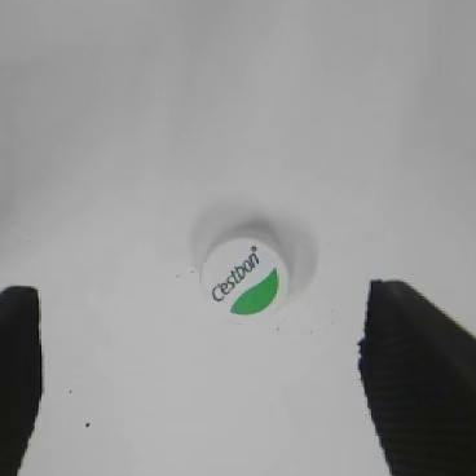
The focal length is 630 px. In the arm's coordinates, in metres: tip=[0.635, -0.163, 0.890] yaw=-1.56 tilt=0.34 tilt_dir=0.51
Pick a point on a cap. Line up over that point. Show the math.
Cap: pixel (245, 277)
Spot straight below the gripper: (243, 240)
Offset right in the picture ≈ 0.001 m
Offset up in the picture ≈ -0.012 m
Picture right, in the arm's axes = (cos(yaw), sin(yaw)) = (cos(-1.56), sin(-1.56)) = (0.011, -1.000)
Picture up, in the arm's axes = (-sin(yaw), cos(yaw)) = (1.000, 0.011)
Move = offset right × picture right + offset up × picture up = 0.001 × (0.011, -1.000) + (-0.012) × (1.000, 0.011) = (-0.012, -0.001) m
New position = tip + move = (0.635, -0.163) + (-0.012, -0.001) = (0.623, -0.164) m
Length of the move = √((-0.012)² + (-0.001)²) = 0.012 m
Lined up to begin with (within 0.02 m)? 0.012 < 0.02, so yes
